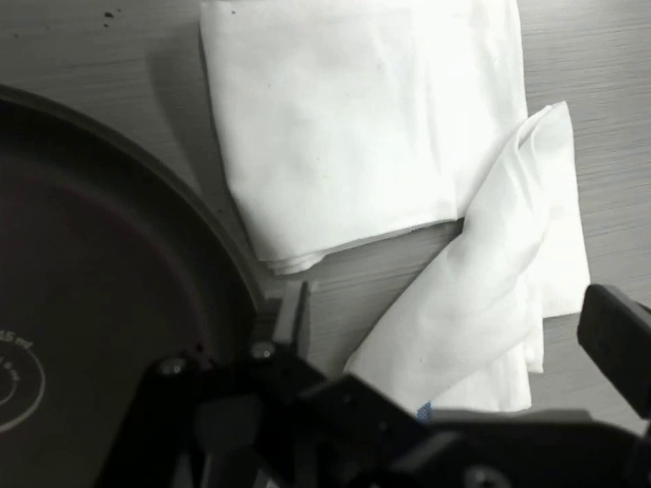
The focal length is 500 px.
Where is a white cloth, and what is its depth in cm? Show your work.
Location: (368, 87)
Endpoints: (220, 138), (526, 114)
Span in the image = sqrt((526 - 220)**2 + (138 - 114)**2) = 307 px
Actual span ~ 19.5 cm
Depth = focal length * actual span / span in the image = 500 * 19.5 / 307 = 31.8 cm
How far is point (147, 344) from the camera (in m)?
0.293
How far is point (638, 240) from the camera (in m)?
0.364
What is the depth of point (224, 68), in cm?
27.0
